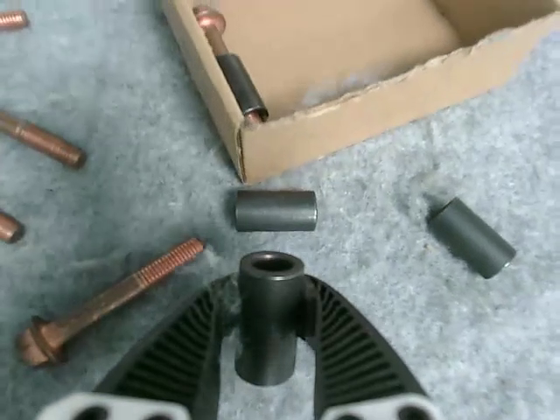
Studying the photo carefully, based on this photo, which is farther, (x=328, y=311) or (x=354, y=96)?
(x=354, y=96)

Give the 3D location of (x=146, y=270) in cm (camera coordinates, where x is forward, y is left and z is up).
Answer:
(16.1, 5.8, -2.5)

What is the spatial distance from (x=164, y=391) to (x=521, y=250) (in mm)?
167

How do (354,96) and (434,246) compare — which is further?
(434,246)

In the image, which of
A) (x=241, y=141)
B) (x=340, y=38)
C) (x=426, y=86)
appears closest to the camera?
(x=241, y=141)

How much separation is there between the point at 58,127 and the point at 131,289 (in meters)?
0.092

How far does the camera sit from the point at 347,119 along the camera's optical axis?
16.4cm

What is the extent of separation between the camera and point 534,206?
190mm

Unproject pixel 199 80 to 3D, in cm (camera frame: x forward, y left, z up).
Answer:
(18.4, 4.2, 6.0)

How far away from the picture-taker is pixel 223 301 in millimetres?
110

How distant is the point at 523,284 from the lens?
17.6cm

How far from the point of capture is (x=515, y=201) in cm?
19.1

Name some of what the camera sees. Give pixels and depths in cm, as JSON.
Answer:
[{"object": "box", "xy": [368, 115], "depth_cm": 17.0}, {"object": "dark sleeve", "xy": [267, 354], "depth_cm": 11.5}]

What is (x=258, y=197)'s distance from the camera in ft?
0.555

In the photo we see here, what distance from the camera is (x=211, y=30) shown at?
0.652 ft

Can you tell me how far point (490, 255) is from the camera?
16.8 centimetres

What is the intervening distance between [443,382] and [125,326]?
0.129m

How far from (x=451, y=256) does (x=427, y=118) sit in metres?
0.074
